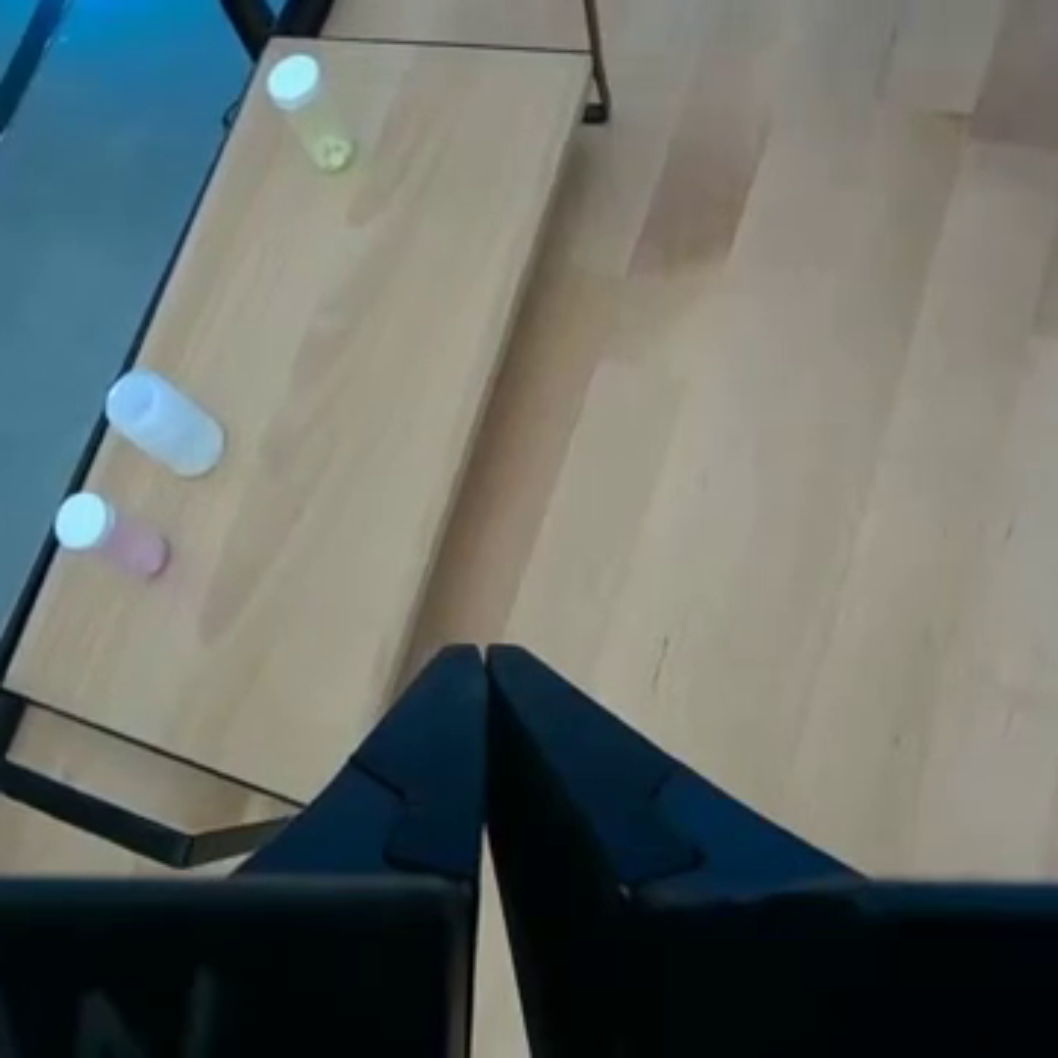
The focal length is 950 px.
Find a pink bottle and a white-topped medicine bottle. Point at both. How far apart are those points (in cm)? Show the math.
Pink bottle: pixel (104, 533), depth ≈ 43.1 cm
White-topped medicine bottle: pixel (295, 83), depth ≈ 46.7 cm
Gap in the image plane ≈ 23.7 cm
Depth gap = 46.7 − 43.1 = 3.6 cm
Distance = √(gap in the image plane² + depth gap²) = √(23.7² + 3.6²) = 24.0 cm
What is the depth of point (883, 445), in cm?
44.2
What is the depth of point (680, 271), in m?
0.496
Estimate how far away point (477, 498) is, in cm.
49.2
